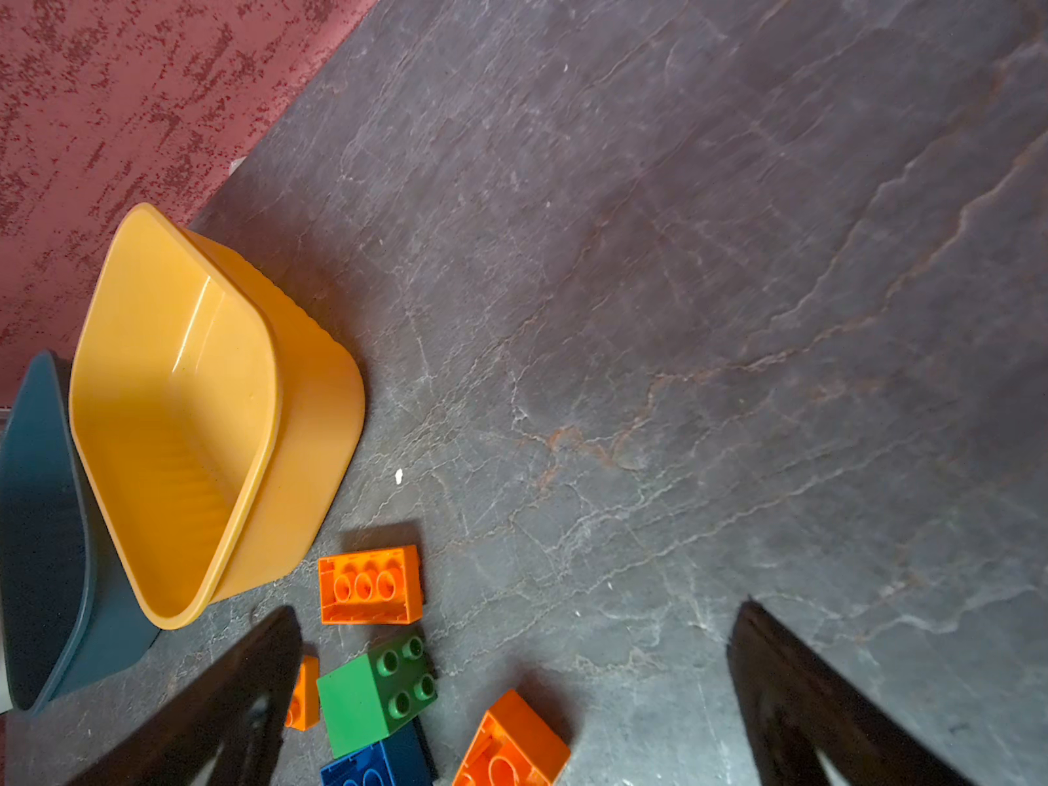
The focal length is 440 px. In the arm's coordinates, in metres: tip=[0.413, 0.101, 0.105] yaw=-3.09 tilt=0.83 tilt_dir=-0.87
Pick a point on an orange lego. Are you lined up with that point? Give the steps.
Orange lego: at (371, 582)
Going straight down, the gripper lands at: (636, 555)
Gap right in the picture ≈ -0.130 m
Gap up in the picture ≈ -0.023 m
Picture right, in the arm's axes = (cos(yaw), sin(yaw)) = (cos(-3.09), sin(-3.09)) = (-0.999, -0.052)
Picture up, in the arm's axes = (-sin(yaw), cos(yaw)) = (0.052, -0.999)
Move = gap right × picture right + gap up × picture up = -0.130 × (-0.999, -0.052) + (-0.023) × (0.052, -0.999) = (0.129, 0.030) m
New position = tip + move = (0.413, 0.101) + (0.129, 0.030) = (0.542, 0.131) m
Length of the move = √(0.129² + 0.030²) = 0.132 m
Lined up (within 0.02 m)? 0.132 ≥ 0.02, so no
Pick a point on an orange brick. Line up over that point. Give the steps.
Orange brick: at (305, 722)
Going straight down, the gripper lands at: (636, 555)
Gap right in the picture ≈ -0.183 m
Gap up in the picture ≈ -0.099 m
Picture right, in the arm's axes = (cos(yaw), sin(yaw)) = (cos(-3.09), sin(-3.09)) = (-0.999, -0.052)
Picture up, in the arm's axes = (-sin(yaw), cos(yaw)) = (0.052, -0.999)
Move = gap right × picture right + gap up × picture up = -0.183 × (-0.999, -0.052) + (-0.099) × (0.052, -0.999) = (0.178, 0.108) m
New position = tip + move = (0.413, 0.101) + (0.178, 0.108) = (0.591, 0.209) m
Length of the move = √(0.178² + 0.108²) = 0.208 m
Lined up before the move (within 0.02 m)? 0.208 ≥ 0.02, so no
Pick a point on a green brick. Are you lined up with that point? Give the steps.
Green brick: at (380, 689)
Going straight down, the gripper lands at: (636, 555)
Gap right in the picture ≈ -0.104 m
Gap up in the picture ≈ -0.058 m
Picture right, in the arm's axes = (cos(yaw), sin(yaw)) = (cos(-3.09), sin(-3.09)) = (-0.999, -0.052)
Picture up, in the arm's axes = (-sin(yaw), cos(yaw)) = (0.052, -0.999)
Move = gap right × picture right + gap up × picture up = -0.104 × (-0.999, -0.052) + (-0.058) × (0.052, -0.999) = (0.101, 0.063) m
New position = tip + move = (0.413, 0.101) + (0.101, 0.063) = (0.514, 0.164) m
Length of the move = √(0.101² + 0.063²) = 0.119 m
Lined up (within 0.02 m)? 0.119 ≥ 0.02, so no
